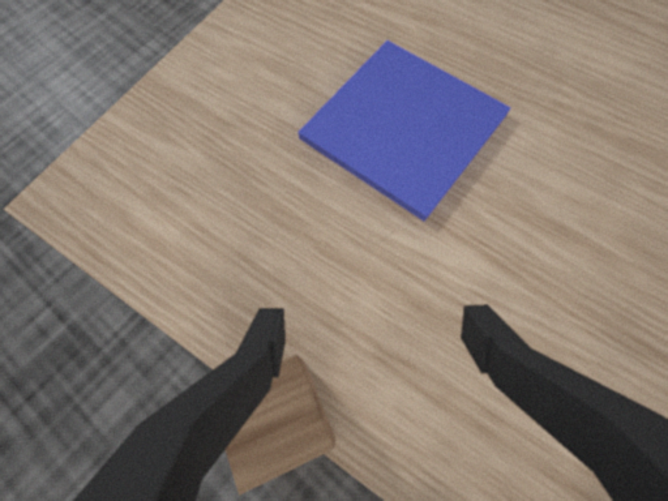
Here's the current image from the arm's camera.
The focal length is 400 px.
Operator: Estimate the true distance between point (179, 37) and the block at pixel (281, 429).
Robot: Approximately 25.9 centimeters
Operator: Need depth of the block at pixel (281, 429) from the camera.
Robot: Approximately 14.7 centimeters
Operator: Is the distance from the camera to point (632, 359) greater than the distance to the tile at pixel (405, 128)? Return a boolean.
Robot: False
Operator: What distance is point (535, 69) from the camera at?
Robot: Approximately 25.0 centimeters
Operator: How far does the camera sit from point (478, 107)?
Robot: Approximately 23.2 centimeters
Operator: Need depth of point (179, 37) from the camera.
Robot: Approximately 26.9 centimeters
